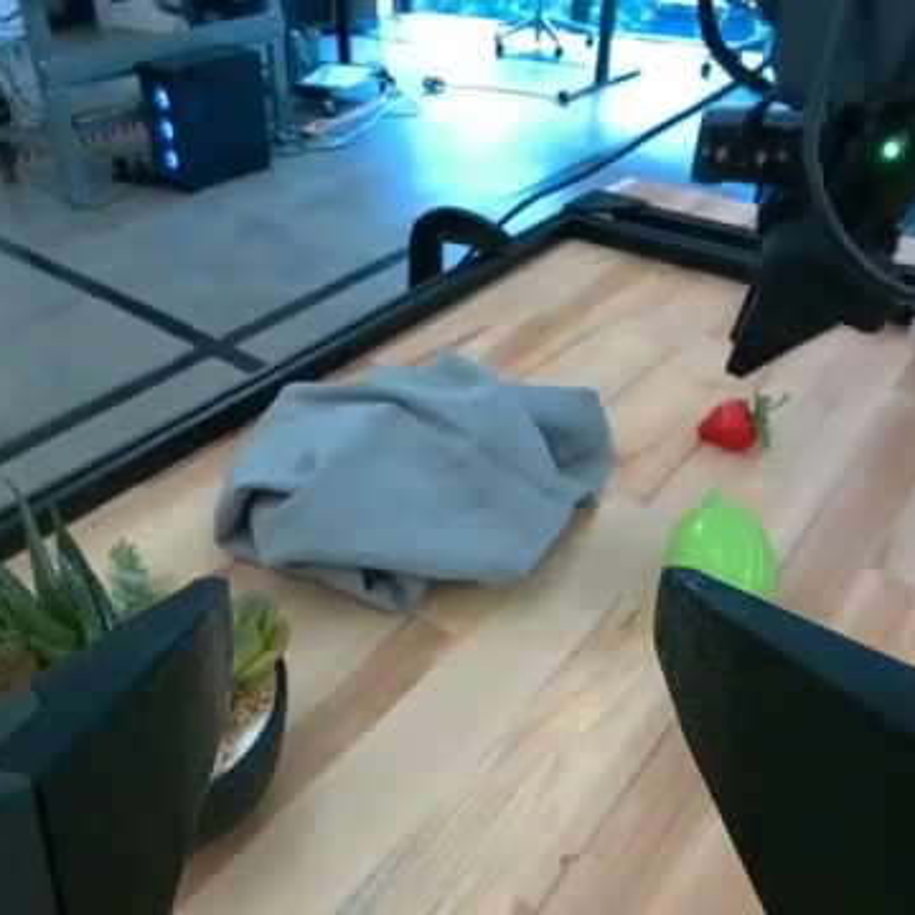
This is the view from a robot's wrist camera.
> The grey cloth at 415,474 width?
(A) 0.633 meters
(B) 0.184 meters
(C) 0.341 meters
(B)
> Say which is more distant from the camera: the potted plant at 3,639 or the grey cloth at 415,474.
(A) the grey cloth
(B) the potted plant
(A)
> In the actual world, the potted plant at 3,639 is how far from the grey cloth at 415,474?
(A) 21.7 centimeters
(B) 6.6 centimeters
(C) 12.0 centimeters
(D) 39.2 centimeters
(A)
